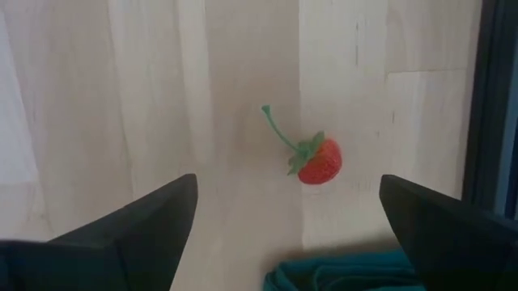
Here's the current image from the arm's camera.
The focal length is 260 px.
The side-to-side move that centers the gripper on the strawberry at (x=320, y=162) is 2 cm to the right.
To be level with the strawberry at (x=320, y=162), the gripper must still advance 3 cm.
